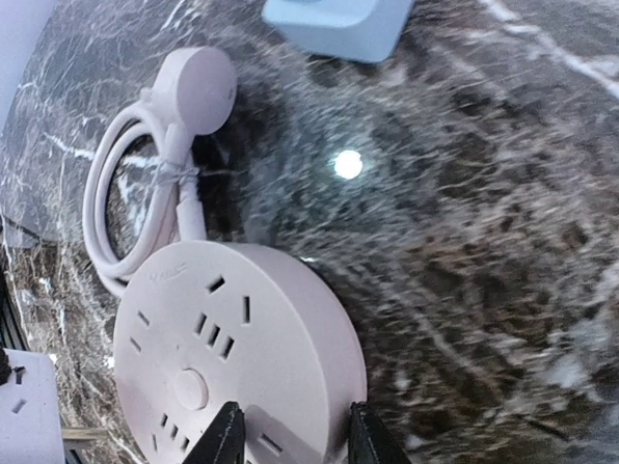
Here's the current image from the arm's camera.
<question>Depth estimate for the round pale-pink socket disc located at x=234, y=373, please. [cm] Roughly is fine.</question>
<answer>10 cm</answer>
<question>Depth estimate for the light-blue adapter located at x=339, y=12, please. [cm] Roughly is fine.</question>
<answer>10 cm</answer>
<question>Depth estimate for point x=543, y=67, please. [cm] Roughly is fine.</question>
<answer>9 cm</answer>
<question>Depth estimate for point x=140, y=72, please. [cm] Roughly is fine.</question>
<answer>19 cm</answer>
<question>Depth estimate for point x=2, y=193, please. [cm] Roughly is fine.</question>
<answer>35 cm</answer>
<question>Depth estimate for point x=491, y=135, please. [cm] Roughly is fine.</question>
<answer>10 cm</answer>
